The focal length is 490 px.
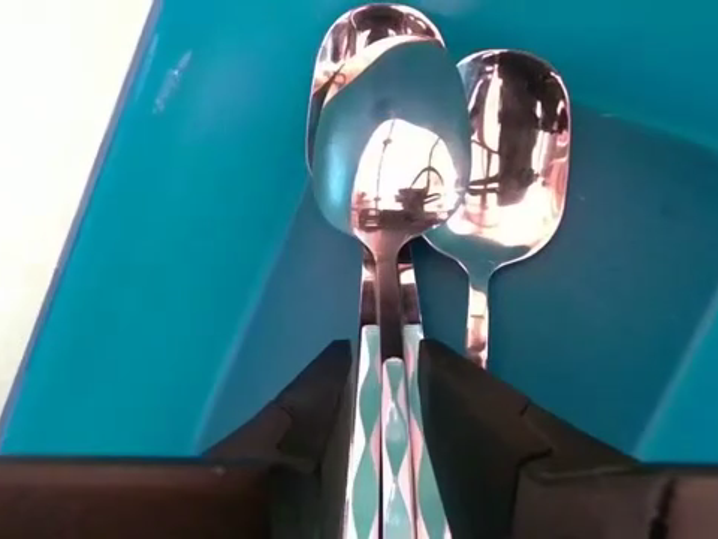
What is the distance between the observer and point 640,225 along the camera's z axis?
0.422ft

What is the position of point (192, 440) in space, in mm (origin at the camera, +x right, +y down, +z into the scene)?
(-54, 56, 154)

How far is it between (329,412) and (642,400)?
9.7 cm

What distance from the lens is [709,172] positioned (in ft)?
0.41

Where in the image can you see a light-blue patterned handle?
[395, 434]

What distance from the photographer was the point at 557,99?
12.1cm

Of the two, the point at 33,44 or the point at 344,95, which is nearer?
the point at 344,95

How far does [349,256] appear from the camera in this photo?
14.5cm

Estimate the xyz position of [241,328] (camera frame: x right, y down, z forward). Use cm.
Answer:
(-3.8, 1.9, 15.3)

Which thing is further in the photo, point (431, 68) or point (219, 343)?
point (219, 343)

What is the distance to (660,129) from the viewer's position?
0.13 meters

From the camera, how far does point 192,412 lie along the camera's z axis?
0.497 ft

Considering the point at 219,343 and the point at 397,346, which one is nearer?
the point at 397,346

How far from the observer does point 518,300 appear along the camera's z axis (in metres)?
0.14

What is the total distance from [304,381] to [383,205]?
5.0 cm

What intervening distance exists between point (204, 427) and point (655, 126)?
0.16 metres

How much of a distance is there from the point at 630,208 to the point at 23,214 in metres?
0.21

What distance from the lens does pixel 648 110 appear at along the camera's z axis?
12.6 cm
